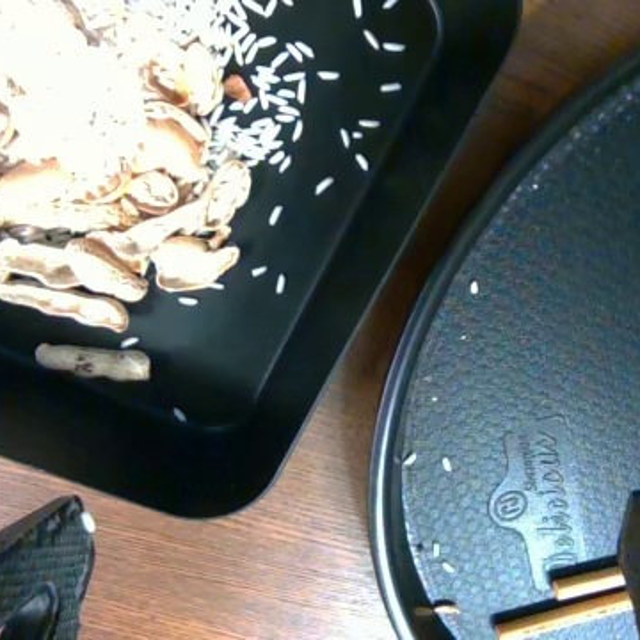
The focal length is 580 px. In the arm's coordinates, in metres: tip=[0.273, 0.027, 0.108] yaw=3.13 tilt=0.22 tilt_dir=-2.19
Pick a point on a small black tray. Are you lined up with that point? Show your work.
Small black tray: at (242, 349)
Where the gripper would land: (319, 346)
Gap right in the image: about -0.027 m
Gap up in the image: about -0.009 m
Image right, in the arm's axes = (cos(yaw), sin(yaw)) = (cos(3.13), sin(3.13)) = (-1.000, 0.012)
Image up, in the arm's axes = (-sin(yaw), cos(yaw)) = (-0.012, -1.000)
Move = gap right * image right + gap up * image up = -0.027 * (-1.000, 0.012) + (-0.009) * (-0.012, -1.000) = (0.027, 0.009) m
Goal = tip + move = (0.273, 0.027) + (0.027, 0.009) = (0.300, 0.036) m
Distance to move = sqrt(0.027^2 + 0.009^2) = 0.028 m
Lined up (within 0.02 m)? 0.028 >= 0.02, so no
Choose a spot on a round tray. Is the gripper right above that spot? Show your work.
Round tray: at (569, 399)
Where the gripper would land: (319, 346)
Gap right in the image: about 0.101 m
Gap up in the image: about -0.035 m
Image right, in the arm's axes = (cos(yaw), sin(yaw)) = (cos(3.13), sin(3.13)) = (-1.000, 0.012)
Image up, in the arm's axes = (-sin(yaw), cos(yaw)) = (-0.012, -1.000)
Move = gap right * image right + gap up * image up = 0.101 * (-1.000, 0.012) + (-0.035) * (-0.012, -1.000) = (-0.101, 0.036) m
Goal = tip + move = (0.273, 0.027) + (-0.101, 0.036) = (0.172, 0.063) m
Distance to move = sqrt((-0.101)^2 + 0.036^2) = 0.107 m
Lined up (within 0.02 m)? 0.107 >= 0.02, so no
